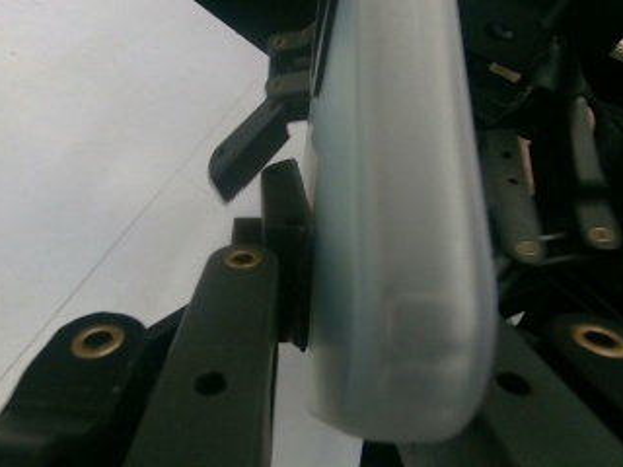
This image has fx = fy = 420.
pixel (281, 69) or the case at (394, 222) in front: case at (394, 222)
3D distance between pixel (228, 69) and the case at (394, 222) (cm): 42.1
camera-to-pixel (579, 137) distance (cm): 15.4
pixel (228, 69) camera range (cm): 43.1
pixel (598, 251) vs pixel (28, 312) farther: pixel (28, 312)
